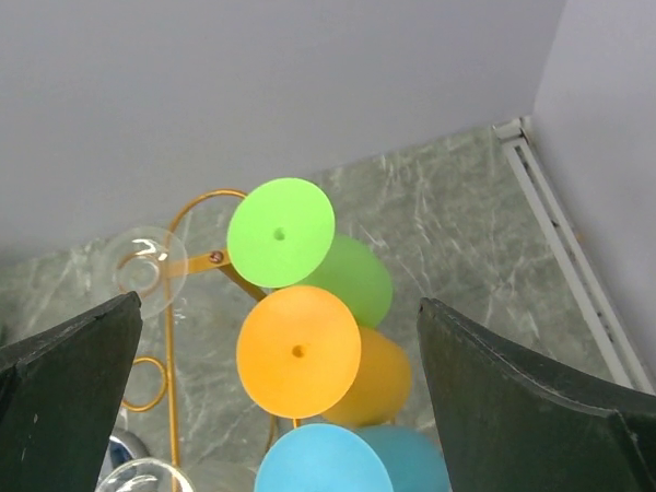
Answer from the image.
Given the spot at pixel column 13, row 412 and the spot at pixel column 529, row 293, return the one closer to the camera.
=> the spot at pixel column 13, row 412
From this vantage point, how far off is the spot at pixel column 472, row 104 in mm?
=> roughly 679 mm
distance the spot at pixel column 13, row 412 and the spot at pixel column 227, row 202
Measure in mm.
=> roughly 676 mm
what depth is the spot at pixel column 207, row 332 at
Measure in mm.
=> roughly 656 mm
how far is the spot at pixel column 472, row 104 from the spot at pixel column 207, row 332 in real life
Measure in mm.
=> roughly 491 mm
